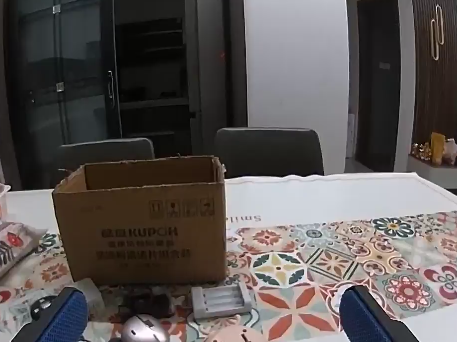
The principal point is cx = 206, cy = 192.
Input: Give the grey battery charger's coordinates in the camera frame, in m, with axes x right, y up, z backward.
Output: (0.012, -0.131, -0.391)
